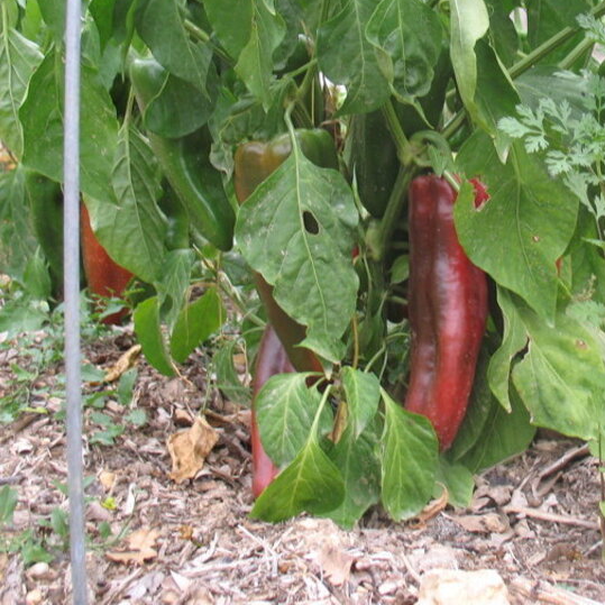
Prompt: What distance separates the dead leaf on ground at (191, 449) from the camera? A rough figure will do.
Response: 1.20 meters

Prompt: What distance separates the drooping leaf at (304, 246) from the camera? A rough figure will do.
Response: 1.01 meters

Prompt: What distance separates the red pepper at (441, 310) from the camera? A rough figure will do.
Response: 1.10 meters

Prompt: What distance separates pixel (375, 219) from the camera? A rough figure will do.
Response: 1.17 meters

